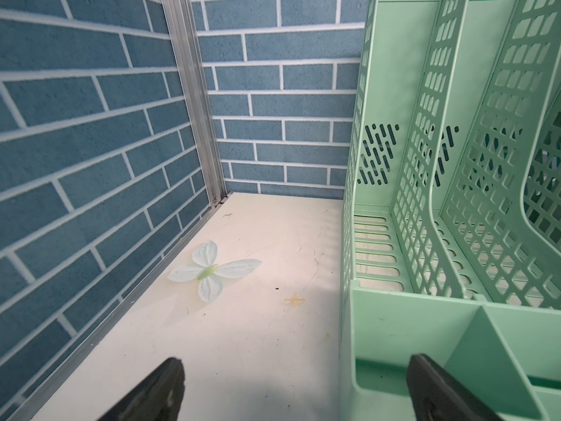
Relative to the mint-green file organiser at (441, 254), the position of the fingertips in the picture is lower.
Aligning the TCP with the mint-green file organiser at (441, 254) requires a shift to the right.
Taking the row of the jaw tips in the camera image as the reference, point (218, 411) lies below it.
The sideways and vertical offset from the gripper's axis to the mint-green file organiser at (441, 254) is 119 mm to the right and 22 mm down.
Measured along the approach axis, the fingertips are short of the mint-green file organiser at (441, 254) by 100 mm.
